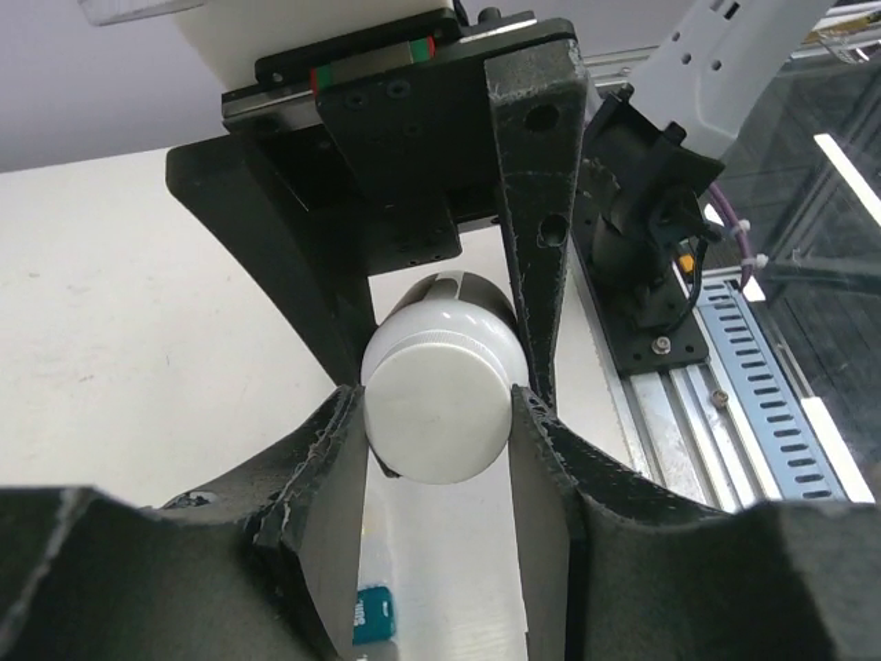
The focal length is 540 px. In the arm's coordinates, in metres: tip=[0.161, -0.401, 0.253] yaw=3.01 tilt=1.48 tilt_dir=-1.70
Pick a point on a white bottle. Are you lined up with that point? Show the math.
White bottle: pixel (442, 365)
Where the gripper would land if lowered vertically: (441, 401)
Error right in the image ≈ 0.003 m
Error up in the image ≈ 0.001 m
Image right, in the arm's axes = (cos(yaw), sin(yaw)) = (cos(3.01), sin(3.01)) = (-0.991, 0.131)
Image up, in the arm's axes = (-sin(yaw), cos(yaw)) = (-0.131, -0.991)
Move = error right × image right + error up × image up = 0.003 × (-0.991, 0.131) + 0.001 × (-0.131, -0.991) = (-0.003, -0.001) m
Target = tip + move = (0.161, -0.401) + (-0.003, -0.001) = (0.158, -0.402) m
Distance to move = √((-0.003)² + (-0.001)²) = 0.003 m
Lined up (within 0.02 m)? 0.003 < 0.02, so yes
